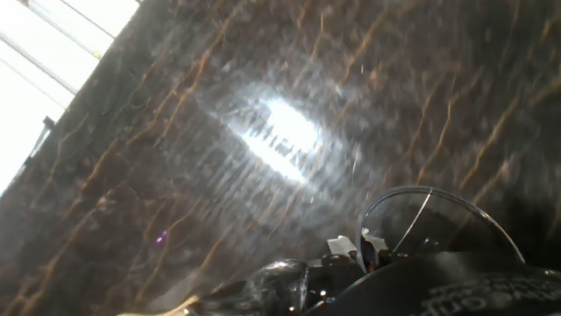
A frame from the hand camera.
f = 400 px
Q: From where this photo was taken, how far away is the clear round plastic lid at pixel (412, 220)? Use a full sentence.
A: Seen from the camera, the clear round plastic lid at pixel (412, 220) lies at a depth of 356 mm.
